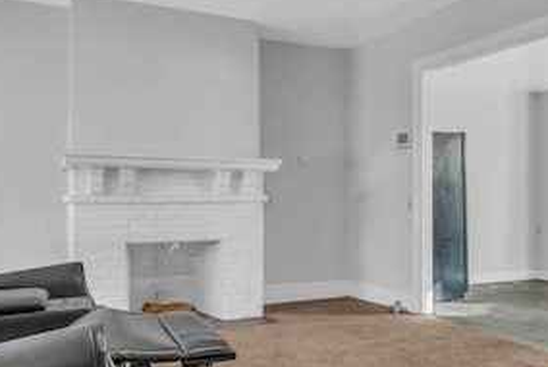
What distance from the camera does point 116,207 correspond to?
4954mm

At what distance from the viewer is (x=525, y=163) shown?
769 cm

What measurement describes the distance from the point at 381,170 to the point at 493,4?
191 centimetres

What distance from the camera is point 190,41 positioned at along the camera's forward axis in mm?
5260

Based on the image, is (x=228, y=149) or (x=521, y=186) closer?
(x=228, y=149)

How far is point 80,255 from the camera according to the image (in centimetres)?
487

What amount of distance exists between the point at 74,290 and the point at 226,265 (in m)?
1.84

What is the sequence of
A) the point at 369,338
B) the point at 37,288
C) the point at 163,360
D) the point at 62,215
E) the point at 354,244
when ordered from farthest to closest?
the point at 354,244
the point at 62,215
the point at 369,338
the point at 37,288
the point at 163,360

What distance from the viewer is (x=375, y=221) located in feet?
19.2

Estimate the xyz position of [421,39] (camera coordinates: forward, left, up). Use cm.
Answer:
(522, -129, 124)

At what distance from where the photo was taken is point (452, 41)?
4812mm

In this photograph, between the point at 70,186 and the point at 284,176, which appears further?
the point at 284,176

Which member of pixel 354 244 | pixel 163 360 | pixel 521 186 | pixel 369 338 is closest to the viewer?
pixel 163 360

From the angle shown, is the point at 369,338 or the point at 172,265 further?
the point at 172,265

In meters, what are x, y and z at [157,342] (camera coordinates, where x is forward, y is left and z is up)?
(2.42, 0.45, -0.62)

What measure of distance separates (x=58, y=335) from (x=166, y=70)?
363 cm

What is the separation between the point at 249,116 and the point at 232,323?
1.79m

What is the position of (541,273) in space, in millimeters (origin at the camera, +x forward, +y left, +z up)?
(7523, -3444, -1156)

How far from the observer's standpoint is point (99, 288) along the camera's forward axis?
16.0 ft

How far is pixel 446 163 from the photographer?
21.3 ft

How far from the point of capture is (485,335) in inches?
173

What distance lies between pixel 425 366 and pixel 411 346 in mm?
471

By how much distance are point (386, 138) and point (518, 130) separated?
2885mm
